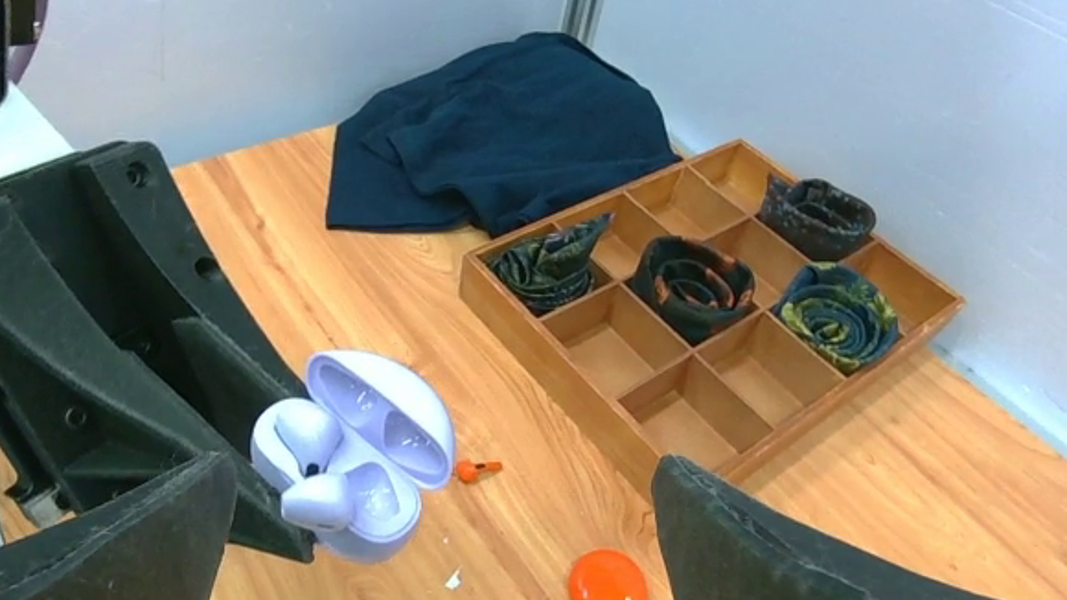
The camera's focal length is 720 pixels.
[request] Depth reading at the charging case, in cm?
[reply] 18.2 cm.
[request] Looking at the picture, what's the actual width of the earbud at [308, 429], in cm?
[reply] 1.3 cm.
[request] What gripper opening do I need for the lid at [378, 394], in cm?
[reply] 2.1 cm.
[request] Measure the lid at [378, 394] for me, longest side. (Unit: cm)
[reply] 4.2 cm.
[request] Give me the range from the camera to the lid at [378, 394]. (Unit: cm)
[reply] 17.7 cm.
